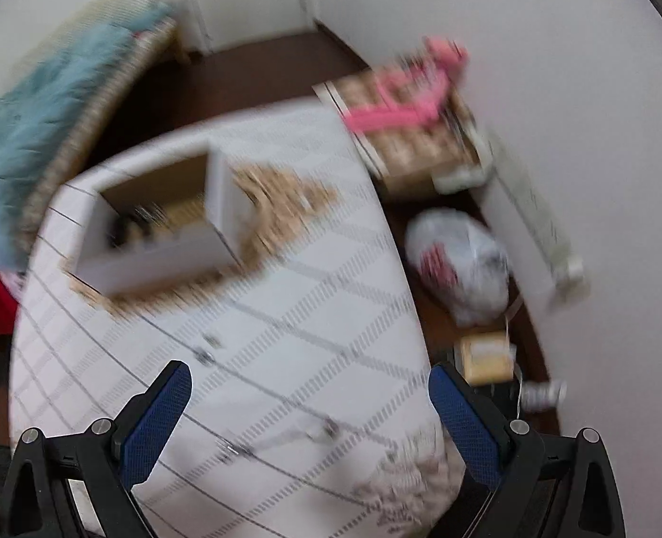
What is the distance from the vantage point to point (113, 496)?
0.113 ft

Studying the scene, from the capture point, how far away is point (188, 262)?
24.9cm

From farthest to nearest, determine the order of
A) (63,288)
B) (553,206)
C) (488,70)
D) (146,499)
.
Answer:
1. (488,70)
2. (553,206)
3. (63,288)
4. (146,499)

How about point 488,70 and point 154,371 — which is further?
point 488,70

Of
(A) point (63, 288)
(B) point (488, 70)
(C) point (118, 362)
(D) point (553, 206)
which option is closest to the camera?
(C) point (118, 362)

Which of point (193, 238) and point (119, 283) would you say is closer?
point (193, 238)

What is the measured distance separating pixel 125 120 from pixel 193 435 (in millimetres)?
1877

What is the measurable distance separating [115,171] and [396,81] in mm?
761

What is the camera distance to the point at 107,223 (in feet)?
0.922

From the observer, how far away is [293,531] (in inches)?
6.45

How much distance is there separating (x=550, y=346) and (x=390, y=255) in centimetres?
54.8

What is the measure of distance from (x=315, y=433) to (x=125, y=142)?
1.630m

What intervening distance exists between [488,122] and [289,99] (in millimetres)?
934

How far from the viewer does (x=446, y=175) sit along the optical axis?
2.130 feet

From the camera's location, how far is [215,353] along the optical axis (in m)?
0.238

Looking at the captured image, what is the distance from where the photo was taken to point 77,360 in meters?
0.231

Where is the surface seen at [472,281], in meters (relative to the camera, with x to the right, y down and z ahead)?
(0.293, 0.024, 0.556)

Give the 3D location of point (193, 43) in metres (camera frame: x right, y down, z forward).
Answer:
(-1.019, -1.784, 1.597)

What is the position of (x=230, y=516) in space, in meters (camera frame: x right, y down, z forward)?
(-0.079, 0.206, 0.168)

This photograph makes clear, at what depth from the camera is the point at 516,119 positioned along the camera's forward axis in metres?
0.479

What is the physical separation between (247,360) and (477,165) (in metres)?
0.688

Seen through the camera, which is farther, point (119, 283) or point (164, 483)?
point (119, 283)

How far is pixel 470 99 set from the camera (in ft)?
1.987
